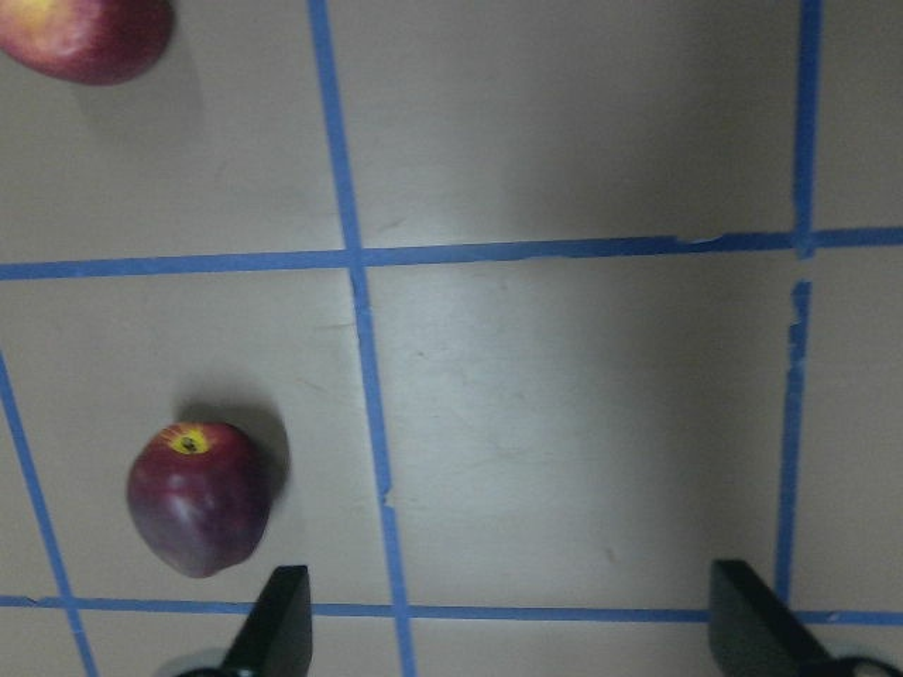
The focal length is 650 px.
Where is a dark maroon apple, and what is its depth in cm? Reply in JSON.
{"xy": [199, 487], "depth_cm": 34.2}
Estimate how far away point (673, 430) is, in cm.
37.3
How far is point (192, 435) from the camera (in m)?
0.362
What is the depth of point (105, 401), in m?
0.395
